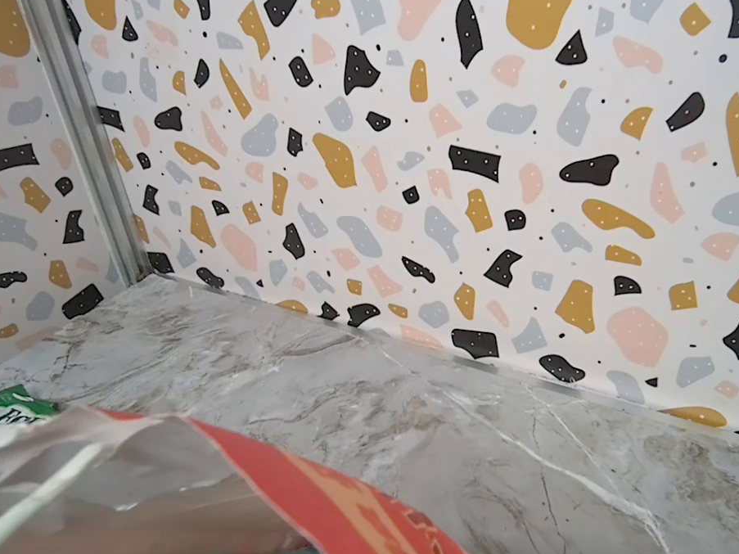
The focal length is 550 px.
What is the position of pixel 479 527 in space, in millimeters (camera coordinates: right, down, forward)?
(89, 187, 414)

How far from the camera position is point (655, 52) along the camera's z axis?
42.0 cm

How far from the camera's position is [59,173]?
2.540ft

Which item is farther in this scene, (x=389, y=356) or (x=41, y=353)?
(x=41, y=353)

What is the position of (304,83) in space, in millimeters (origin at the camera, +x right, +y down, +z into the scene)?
(-61, -182, 598)

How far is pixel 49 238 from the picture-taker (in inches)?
30.42

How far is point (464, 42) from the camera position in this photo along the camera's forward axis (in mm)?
495

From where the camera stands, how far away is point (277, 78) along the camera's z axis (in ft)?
2.012

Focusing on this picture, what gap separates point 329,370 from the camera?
23.84 inches

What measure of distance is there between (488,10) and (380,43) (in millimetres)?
108

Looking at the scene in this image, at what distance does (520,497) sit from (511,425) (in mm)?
80

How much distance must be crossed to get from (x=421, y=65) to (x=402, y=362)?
28.1 cm

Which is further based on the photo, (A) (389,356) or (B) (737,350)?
(A) (389,356)

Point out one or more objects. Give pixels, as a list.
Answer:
- red paper bag (362,513)

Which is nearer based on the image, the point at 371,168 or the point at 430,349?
the point at 371,168

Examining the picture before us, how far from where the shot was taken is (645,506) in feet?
1.346

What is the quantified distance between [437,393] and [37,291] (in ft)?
1.796

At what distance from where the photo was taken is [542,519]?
41.2cm
